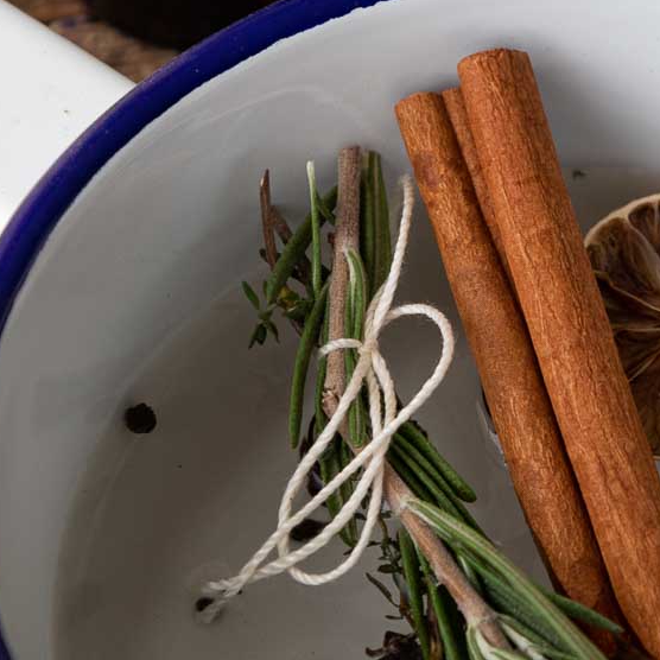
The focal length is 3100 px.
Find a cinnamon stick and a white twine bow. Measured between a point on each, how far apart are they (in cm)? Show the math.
Cinnamon stick: pixel (601, 411), depth ≈ 39.9 cm
White twine bow: pixel (331, 431), depth ≈ 38.2 cm
Difference in the image plane ≈ 3.3 cm
Depth difference = 39.9 − 38.2 = 1.7 cm
Distance = √(difference in the image plane² + depth difference²) = √(3.3² + 1.7²) = 3.7 cm
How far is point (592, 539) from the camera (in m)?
0.397
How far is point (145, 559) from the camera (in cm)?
40.2
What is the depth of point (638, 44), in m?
0.407
